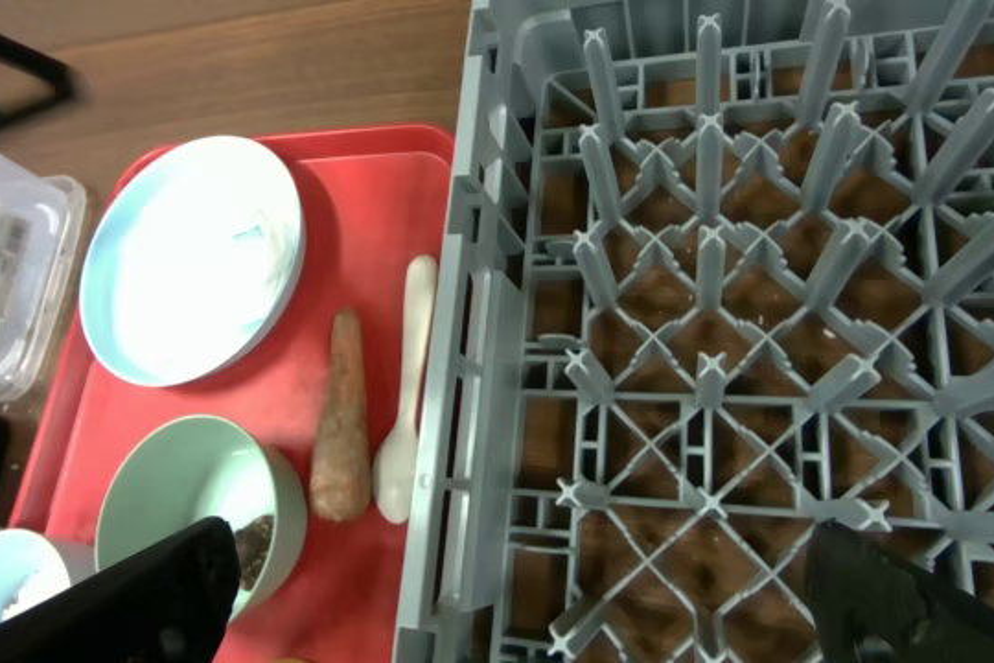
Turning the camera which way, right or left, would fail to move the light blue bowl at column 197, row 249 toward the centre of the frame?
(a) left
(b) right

b

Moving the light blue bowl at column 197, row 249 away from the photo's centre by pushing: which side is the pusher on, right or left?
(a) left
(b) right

b

